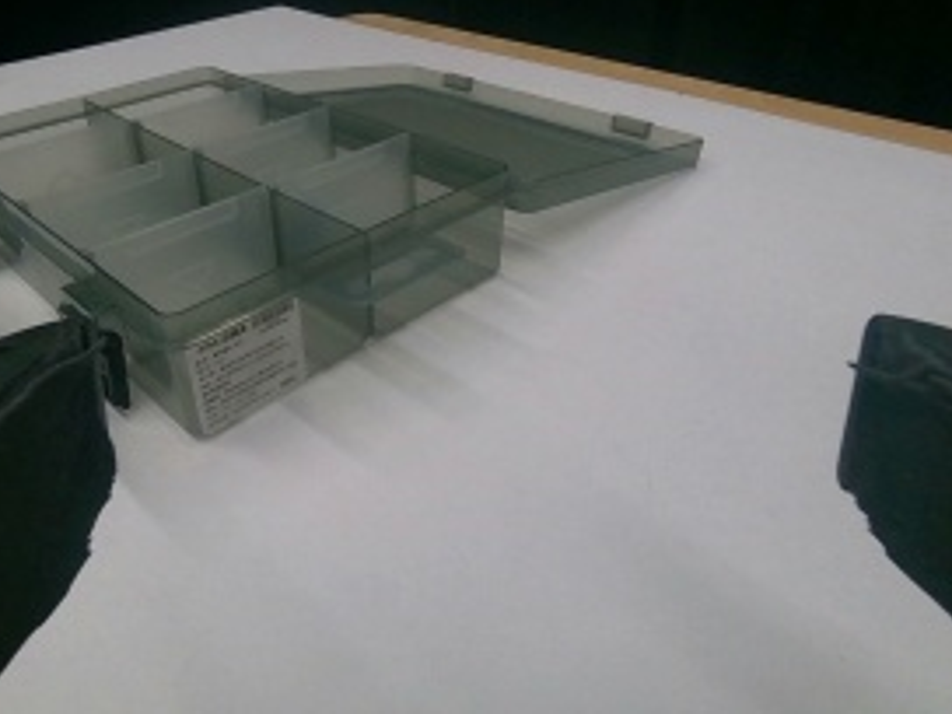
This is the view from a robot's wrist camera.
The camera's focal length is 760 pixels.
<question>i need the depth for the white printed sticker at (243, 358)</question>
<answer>Close to 8.0 in.</answer>
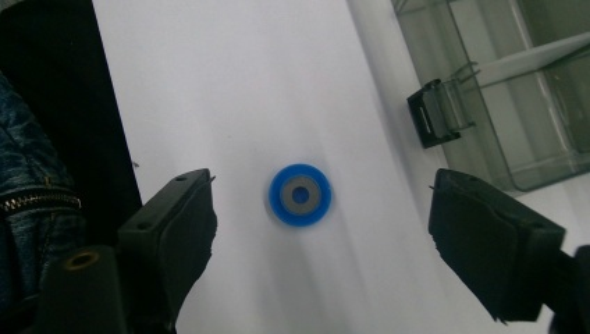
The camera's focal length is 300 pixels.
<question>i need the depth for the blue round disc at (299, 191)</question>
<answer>Close to 5.6 in.</answer>
